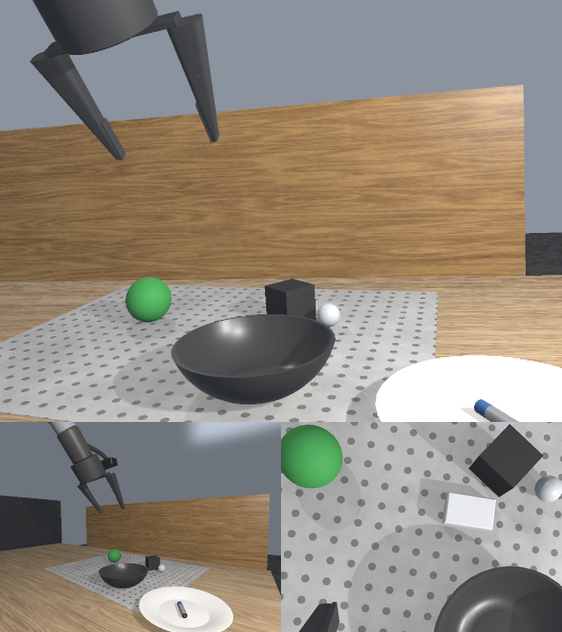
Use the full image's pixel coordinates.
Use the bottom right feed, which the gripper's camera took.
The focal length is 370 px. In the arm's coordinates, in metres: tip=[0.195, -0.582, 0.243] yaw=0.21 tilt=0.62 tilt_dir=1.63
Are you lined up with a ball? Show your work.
Ball: pixel (309, 456)
Where the gripper would land if it went straight down: (412, 587)
Error right in the picture ≈ -0.090 m
Error up in the picture ≈ 0.111 m
Picture right, in the arm's axes = (cos(yaw), sin(yaw)) = (cos(0.21), sin(0.21)) = (0.978, 0.208)
Picture up, in the arm's axes = (-sin(yaw), cos(yaw)) = (-0.208, 0.978)
Move = error right * picture right + error up * picture up = -0.090 * (0.978, 0.208) + 0.111 * (-0.208, 0.978) = (-0.111, 0.090) m
Goal = tip + move = (0.195, -0.582) + (-0.111, 0.090) = (0.084, -0.492) m
Length of the move = sqrt((-0.111)^2 + 0.090^2) = 0.143 m
Lined up (within 0.02 m)? 0.143 >= 0.02, so no
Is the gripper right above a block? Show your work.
Block: pixel (469, 511)
Where the gripper would land if it went straight down: (412, 587)
Error right in the picture ≈ 0.053 m
Error up in the picture ≈ 0.073 m
Picture right, in the arm's axes = (cos(yaw), sin(yaw)) = (cos(0.21), sin(0.21)) = (0.978, 0.208)
Picture up, in the arm's axes = (-sin(yaw), cos(yaw)) = (-0.208, 0.978)
Move = error right * picture right + error up * picture up = 0.053 * (0.978, 0.208) + 0.073 * (-0.208, 0.978) = (0.037, 0.082) m
Goal = tip + move = (0.195, -0.582) + (0.037, 0.082) = (0.232, -0.500) m
Length of the move = sqrt(0.037^2 + 0.082^2) = 0.090 m
Lined up (within 0.02 m)? 0.090 >= 0.02, so no
